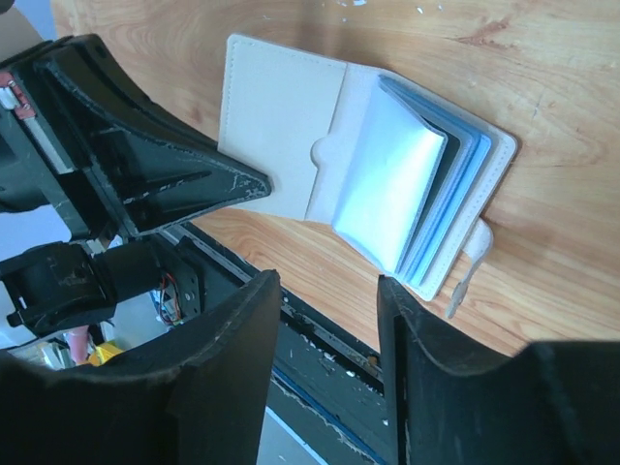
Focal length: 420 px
Find the real distance, not the image one, between pixel x=502, y=344 and pixel x=212, y=264. (in centimeters) Number only. -> 30.0
How far off is pixel x=544, y=289 from whoever took this picture, in centimeters? Number only. -> 18.5
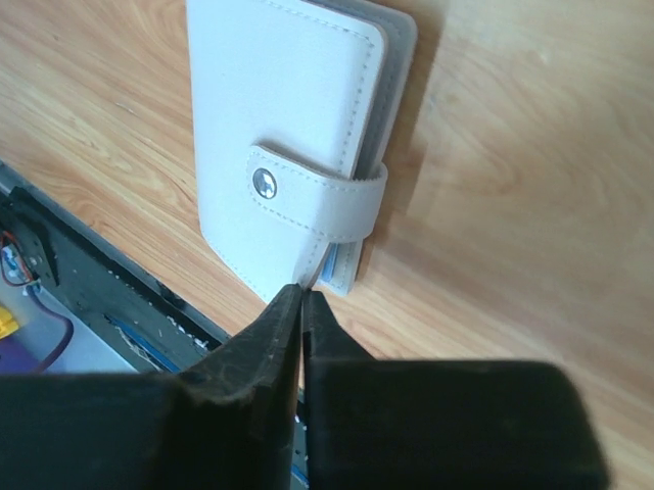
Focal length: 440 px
Find the real distance, not the image one, between pixel x=584, y=386 and pixel x=482, y=147. (in centimeters) Number only. -> 8.4
How far off is pixel x=584, y=386 from whoever took this picture, in centimeters? Number only. -> 13.9
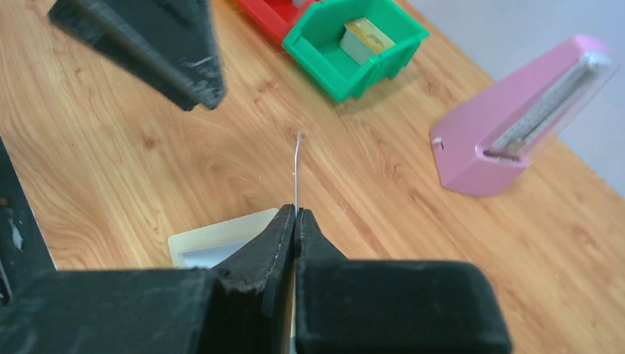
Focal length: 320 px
Find the real distance, not the image one, between pixel x=491, y=57 and pixel x=534, y=67. (in centimeters) Number only. -> 29.9
How far off is pixel x=161, y=80 from whoever took this picture, in centimeters? Number only. -> 17.3
